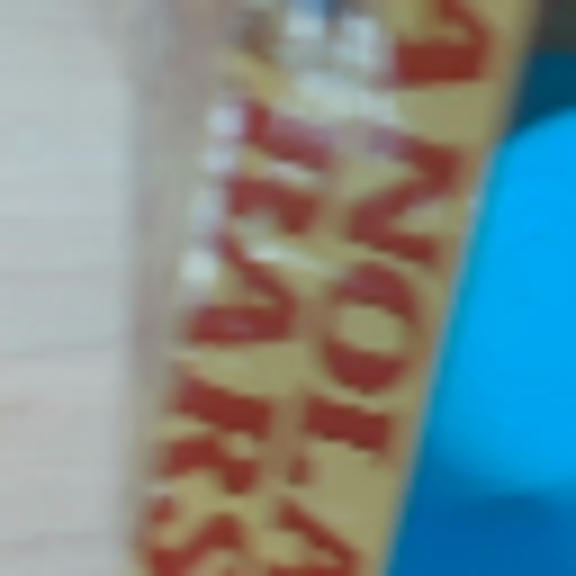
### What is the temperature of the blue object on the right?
It cannot be determined from the photo.

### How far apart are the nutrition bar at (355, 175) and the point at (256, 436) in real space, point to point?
About 2.8 cm

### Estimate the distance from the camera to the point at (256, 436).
About 14.0 cm

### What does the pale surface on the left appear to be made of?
Wood or a wood-look laminate.

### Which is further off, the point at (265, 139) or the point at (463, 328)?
The point at (463, 328)

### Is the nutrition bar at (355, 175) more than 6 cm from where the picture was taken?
Yes

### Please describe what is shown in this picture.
The picture is a blurry close-up of a yellowish package with red lettering that appears to read "granola bars", with a pale surface to its left and a bright blue object to its right.

